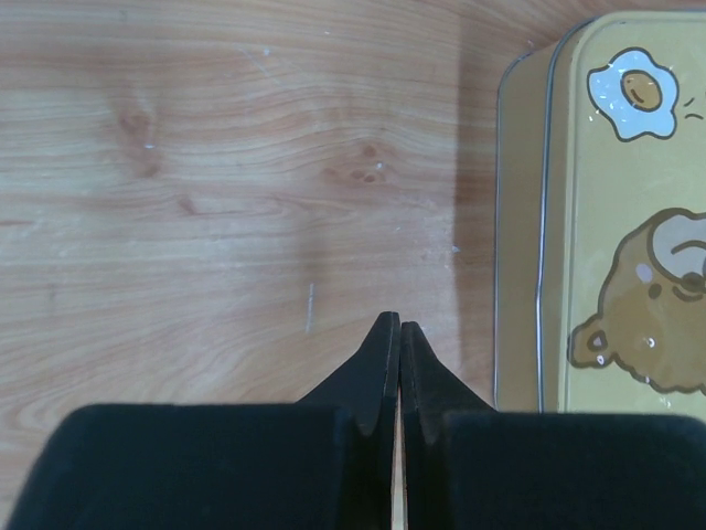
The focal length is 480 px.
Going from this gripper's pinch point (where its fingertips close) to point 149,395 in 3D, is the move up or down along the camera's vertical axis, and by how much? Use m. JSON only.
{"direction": "down", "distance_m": 0.037}

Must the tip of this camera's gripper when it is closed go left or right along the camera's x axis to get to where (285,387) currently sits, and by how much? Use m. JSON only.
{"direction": "left", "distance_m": 0.045}

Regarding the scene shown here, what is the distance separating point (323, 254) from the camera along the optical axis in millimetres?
211

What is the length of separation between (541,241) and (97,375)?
0.19 m

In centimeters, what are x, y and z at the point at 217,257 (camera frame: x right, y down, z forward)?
(-5.6, -0.3, 20.7)

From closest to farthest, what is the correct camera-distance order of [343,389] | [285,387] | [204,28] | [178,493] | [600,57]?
[178,493], [343,389], [600,57], [204,28], [285,387]

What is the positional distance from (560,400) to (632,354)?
32mm

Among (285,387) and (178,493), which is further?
(285,387)

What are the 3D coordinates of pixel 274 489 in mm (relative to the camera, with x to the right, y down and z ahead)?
(-5, 14, 31)

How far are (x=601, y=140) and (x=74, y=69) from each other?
19.3 centimetres

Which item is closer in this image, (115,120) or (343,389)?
(343,389)

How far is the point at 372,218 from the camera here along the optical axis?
210 mm

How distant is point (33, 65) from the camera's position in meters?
0.19

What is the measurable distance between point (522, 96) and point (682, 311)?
102 mm

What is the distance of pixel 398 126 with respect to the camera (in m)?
0.20

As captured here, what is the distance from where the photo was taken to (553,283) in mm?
160

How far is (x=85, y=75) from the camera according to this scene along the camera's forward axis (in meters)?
0.19

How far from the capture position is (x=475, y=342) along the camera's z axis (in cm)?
22.6

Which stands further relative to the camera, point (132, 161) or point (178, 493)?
point (132, 161)

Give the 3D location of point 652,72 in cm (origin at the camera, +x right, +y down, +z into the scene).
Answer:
(9.9, -6.4, 14.7)

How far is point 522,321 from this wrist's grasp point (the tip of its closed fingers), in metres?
0.07

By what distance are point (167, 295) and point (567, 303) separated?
0.16m

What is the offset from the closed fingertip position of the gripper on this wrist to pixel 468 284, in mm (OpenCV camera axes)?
(40, -11, 72)

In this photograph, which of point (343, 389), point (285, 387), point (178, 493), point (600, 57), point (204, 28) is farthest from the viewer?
point (285, 387)

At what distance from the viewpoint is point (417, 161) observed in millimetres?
207

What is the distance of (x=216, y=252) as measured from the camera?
0.21m
